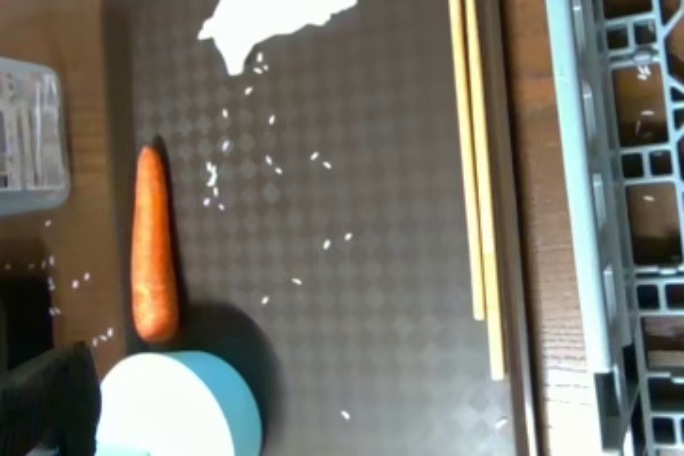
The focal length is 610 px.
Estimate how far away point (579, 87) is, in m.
0.242
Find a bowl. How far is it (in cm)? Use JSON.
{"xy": [181, 424], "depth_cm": 41.8}
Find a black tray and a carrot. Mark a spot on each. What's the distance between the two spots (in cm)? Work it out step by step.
Black tray: pixel (360, 345), depth ≈ 38.4 cm
Carrot: pixel (155, 294), depth ≈ 41.9 cm
Difference across the image ≈ 14.7 cm
Depth difference = 41.9 - 38.4 = 3.5 cm
Distance = √(difference across the image² + depth difference²) = √(14.7² + 3.5²) = 15.1 cm
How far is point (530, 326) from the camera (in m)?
0.344
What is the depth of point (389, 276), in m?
0.376
